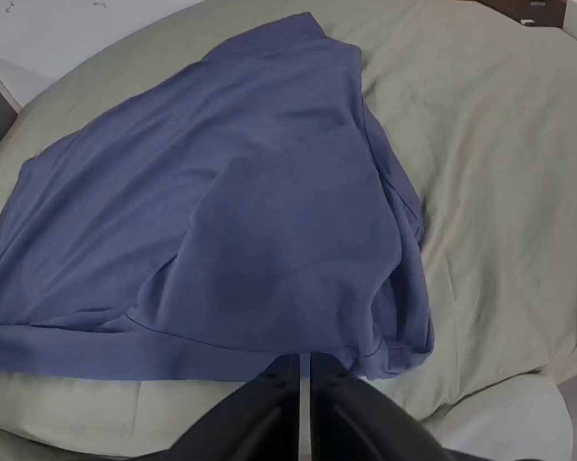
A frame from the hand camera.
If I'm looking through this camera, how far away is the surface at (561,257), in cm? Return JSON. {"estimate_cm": 17}
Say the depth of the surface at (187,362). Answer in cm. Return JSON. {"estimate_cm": 20}
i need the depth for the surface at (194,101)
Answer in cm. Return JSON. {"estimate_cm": 38}
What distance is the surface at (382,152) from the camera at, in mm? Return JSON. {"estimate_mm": 251}
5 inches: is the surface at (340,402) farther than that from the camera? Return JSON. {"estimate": false}
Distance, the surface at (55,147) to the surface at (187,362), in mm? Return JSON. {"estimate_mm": 548}
